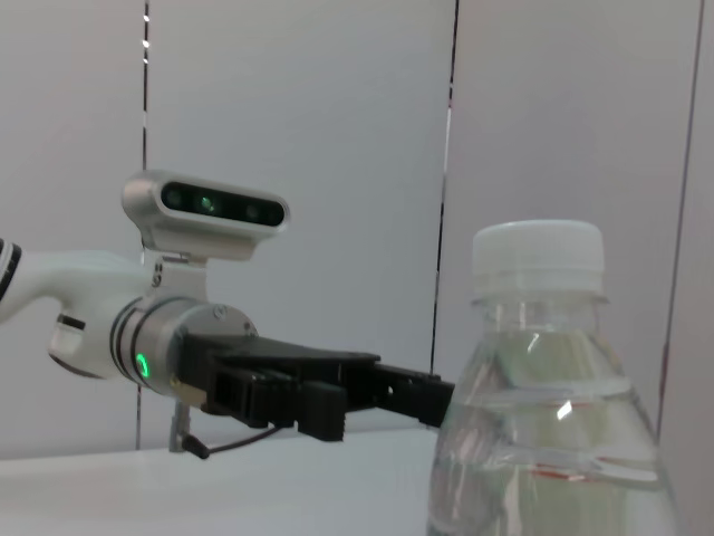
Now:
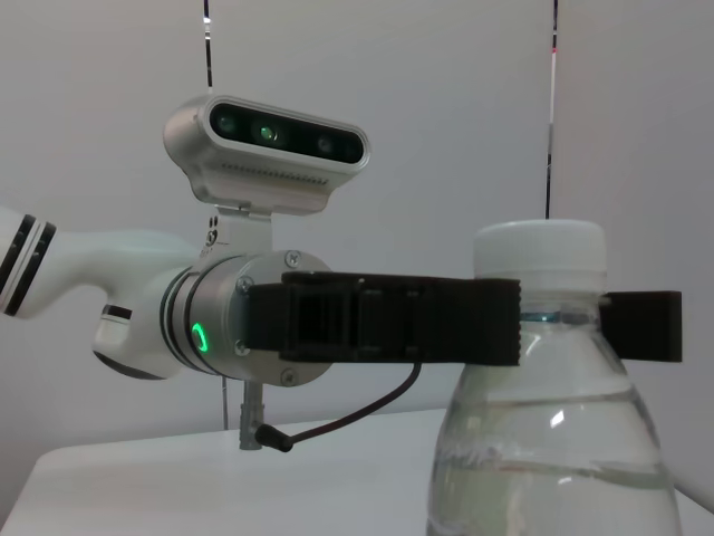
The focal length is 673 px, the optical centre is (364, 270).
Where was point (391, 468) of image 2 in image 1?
[294, 482]
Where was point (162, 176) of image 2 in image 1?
[93, 211]
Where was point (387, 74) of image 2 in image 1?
[305, 132]
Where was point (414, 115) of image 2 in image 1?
[327, 170]
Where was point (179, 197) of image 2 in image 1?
[108, 230]
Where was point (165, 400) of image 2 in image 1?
[81, 420]
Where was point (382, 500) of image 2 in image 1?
[287, 509]
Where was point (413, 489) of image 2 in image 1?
[314, 499]
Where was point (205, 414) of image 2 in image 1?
[120, 434]
